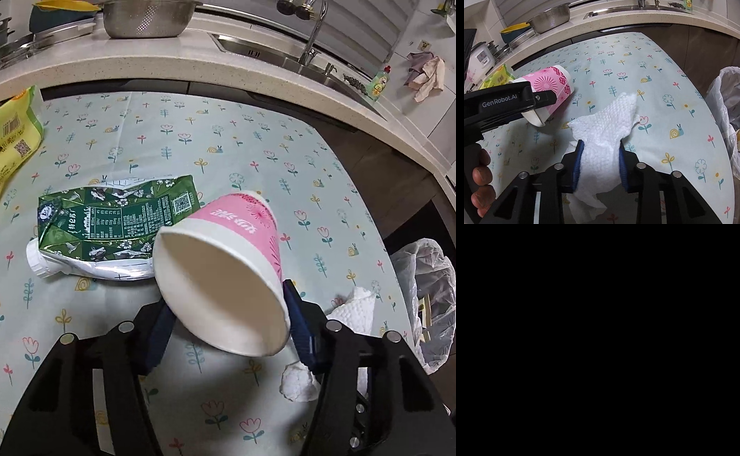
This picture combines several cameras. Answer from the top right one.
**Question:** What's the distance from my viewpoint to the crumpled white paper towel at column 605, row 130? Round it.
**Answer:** I'd say 12 cm.

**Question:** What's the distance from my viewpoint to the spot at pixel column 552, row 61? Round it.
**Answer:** I'd say 33 cm.

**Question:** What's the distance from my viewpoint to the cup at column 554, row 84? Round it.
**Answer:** I'd say 15 cm.

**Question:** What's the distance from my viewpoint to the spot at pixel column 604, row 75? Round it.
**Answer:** I'd say 21 cm.

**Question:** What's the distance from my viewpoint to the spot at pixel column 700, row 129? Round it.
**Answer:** I'd say 11 cm.

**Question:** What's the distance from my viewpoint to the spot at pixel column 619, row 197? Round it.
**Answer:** I'd say 9 cm.

